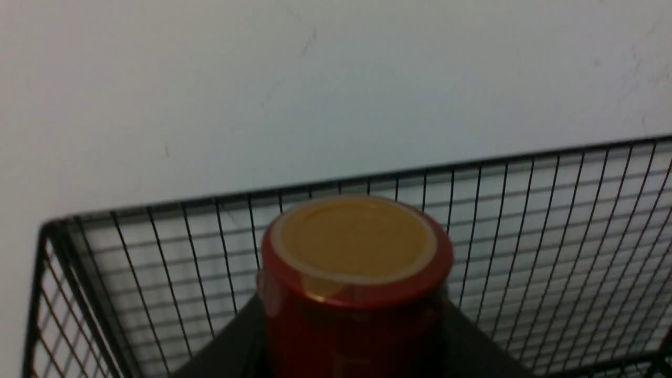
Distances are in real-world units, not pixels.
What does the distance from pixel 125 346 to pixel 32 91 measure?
0.146 meters

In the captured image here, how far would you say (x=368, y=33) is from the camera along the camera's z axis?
0.620ft

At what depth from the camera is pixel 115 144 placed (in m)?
0.192

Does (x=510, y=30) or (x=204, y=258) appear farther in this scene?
(x=204, y=258)

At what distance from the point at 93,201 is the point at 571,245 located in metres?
0.259

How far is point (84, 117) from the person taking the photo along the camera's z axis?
18.3 centimetres

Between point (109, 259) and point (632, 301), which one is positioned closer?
point (109, 259)

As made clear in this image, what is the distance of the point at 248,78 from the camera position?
18.9 cm

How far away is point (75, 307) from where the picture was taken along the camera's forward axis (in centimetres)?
23.0

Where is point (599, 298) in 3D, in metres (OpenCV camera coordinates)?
(0.177, 0.071, 0.324)

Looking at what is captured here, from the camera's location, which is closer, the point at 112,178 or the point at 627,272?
the point at 112,178

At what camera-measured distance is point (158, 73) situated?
18.0cm

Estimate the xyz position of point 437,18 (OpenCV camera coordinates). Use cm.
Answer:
(4.0, -7.1, 19.1)

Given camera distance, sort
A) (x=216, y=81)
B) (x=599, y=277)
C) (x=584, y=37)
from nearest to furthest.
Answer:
(x=216, y=81), (x=584, y=37), (x=599, y=277)

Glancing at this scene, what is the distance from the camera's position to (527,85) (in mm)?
218

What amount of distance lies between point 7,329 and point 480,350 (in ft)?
0.789

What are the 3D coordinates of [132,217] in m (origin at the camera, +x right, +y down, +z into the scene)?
(-0.092, 0.010, 0.214)

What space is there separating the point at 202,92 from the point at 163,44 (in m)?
0.022

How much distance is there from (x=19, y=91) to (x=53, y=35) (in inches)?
1.01

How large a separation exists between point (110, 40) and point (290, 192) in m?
0.095

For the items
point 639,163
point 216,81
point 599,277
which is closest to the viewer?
point 216,81

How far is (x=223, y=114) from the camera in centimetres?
19.5

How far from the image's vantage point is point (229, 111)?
0.195m
